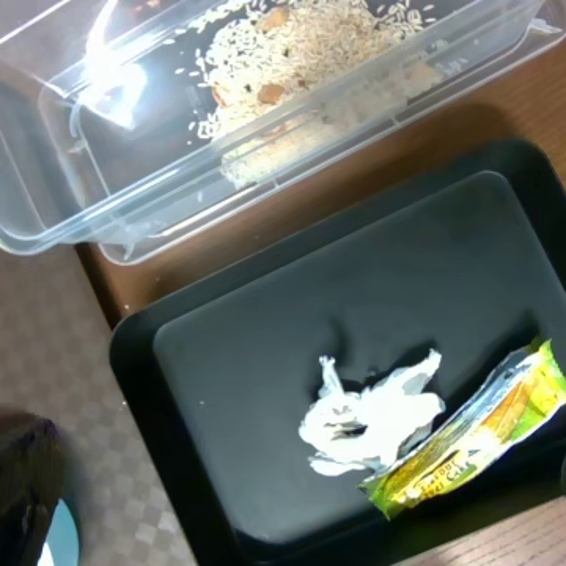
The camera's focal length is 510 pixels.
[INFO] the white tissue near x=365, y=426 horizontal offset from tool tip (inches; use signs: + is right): 1.3
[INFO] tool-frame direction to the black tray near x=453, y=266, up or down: down
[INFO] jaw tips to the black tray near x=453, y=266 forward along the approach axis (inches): 8.4
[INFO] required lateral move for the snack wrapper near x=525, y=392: right
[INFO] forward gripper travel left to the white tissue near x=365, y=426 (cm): 16.7
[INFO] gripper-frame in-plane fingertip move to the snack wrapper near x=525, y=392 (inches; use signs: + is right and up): (4.8, -4.1)
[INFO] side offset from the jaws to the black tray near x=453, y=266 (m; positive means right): 0.088
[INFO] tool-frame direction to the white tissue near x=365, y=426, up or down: down
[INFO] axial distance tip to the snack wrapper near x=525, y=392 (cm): 16.4
